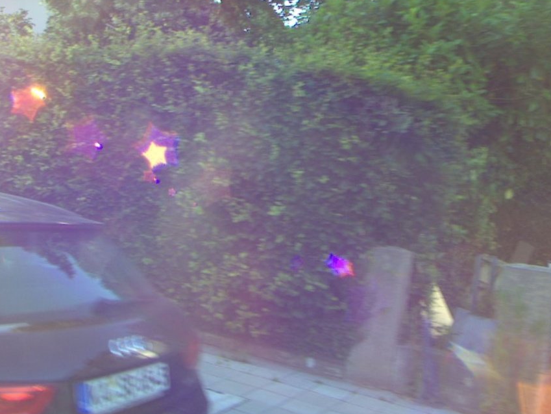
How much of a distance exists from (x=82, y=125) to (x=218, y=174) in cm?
186

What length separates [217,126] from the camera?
241 inches

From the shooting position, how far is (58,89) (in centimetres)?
682

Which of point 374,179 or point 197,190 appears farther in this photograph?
point 197,190

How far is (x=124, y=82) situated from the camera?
6701mm

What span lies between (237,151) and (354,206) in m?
1.22

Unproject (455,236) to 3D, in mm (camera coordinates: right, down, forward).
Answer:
(1977, 319, 7313)

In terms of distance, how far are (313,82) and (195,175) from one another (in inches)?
56.1

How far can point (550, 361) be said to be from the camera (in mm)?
5134

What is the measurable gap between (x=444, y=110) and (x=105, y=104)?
3467 mm

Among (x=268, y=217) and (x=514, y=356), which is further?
(x=268, y=217)

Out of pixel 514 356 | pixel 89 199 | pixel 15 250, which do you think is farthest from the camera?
pixel 89 199

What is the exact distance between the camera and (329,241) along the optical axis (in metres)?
5.72

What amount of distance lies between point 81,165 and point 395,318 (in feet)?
12.0

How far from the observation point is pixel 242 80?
6195mm

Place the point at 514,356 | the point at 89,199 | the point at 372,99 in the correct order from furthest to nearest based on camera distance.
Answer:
the point at 89,199, the point at 372,99, the point at 514,356

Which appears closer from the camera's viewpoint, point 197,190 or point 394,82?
point 394,82

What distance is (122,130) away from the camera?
21.9 ft

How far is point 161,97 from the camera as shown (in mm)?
6524

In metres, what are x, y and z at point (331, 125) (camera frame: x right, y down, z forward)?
(0.48, -0.69, 5.72)

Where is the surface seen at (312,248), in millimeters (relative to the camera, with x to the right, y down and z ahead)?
(324, 365, 5858)

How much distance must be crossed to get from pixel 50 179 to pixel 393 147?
377 centimetres

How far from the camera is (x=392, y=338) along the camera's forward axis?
5645mm
